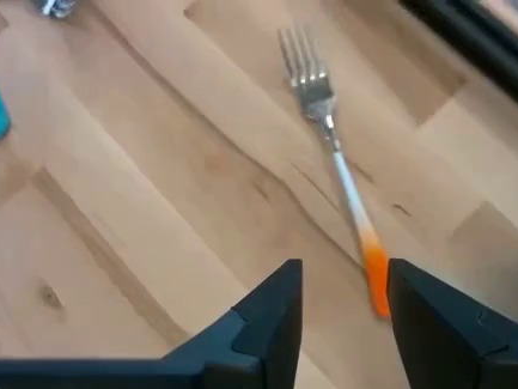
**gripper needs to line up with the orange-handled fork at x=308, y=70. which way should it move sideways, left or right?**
Left.

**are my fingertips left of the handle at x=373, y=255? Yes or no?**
Yes.

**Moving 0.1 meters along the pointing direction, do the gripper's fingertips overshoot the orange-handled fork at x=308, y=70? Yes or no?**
No.

